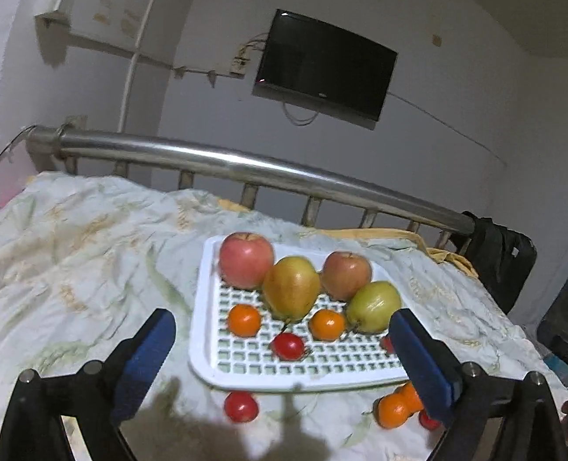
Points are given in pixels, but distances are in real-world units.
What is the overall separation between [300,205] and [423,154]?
3.170ft

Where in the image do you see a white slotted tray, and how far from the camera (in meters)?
[206,364], 0.207 meters

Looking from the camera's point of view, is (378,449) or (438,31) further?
(438,31)

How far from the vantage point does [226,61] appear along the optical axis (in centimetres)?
127.4

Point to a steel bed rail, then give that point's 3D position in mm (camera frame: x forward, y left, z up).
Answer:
(241,165), at (508, 81, 126)

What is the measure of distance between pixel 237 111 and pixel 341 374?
4.872 ft

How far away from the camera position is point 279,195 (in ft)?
5.28

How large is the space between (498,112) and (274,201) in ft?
6.61

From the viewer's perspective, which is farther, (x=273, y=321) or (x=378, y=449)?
(x=273, y=321)

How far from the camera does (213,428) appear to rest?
0.579 ft

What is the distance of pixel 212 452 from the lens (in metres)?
0.16

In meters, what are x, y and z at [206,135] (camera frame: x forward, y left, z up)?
(1.465, 0.452, 0.556)

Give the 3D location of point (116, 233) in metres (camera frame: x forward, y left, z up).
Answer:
(0.356, 0.257, -0.004)

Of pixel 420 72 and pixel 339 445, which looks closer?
pixel 339 445

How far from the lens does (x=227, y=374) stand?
0.20 m

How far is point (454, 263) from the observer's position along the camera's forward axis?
630 millimetres

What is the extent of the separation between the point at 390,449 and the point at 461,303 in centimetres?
39.8

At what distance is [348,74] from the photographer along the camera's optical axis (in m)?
1.31

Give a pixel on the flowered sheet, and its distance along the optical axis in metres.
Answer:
(66, 247), 0.284 metres

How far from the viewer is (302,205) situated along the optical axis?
5.439 feet
